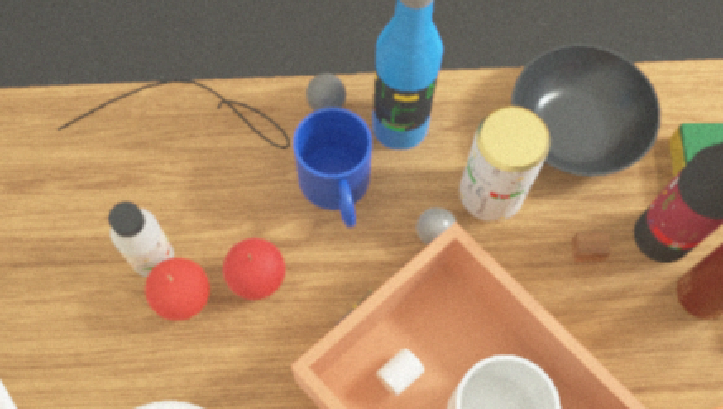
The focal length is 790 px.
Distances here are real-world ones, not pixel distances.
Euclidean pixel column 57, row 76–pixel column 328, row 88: 979 mm
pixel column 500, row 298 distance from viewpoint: 734 mm
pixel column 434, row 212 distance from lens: 773 mm
